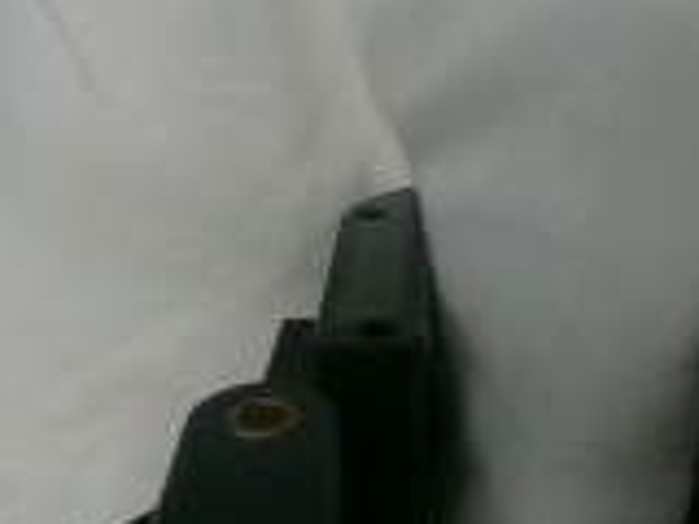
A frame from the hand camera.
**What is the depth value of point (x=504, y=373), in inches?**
Roughly 3.2 in from the viewpoint.

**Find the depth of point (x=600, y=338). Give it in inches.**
It's 2.9 in away.

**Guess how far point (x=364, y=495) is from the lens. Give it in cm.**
About 7.5 cm.

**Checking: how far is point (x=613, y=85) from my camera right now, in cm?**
Close to 7.4 cm.

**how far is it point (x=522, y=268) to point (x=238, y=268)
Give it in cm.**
Close to 5.3 cm.

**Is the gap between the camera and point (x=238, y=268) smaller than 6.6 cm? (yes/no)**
No.

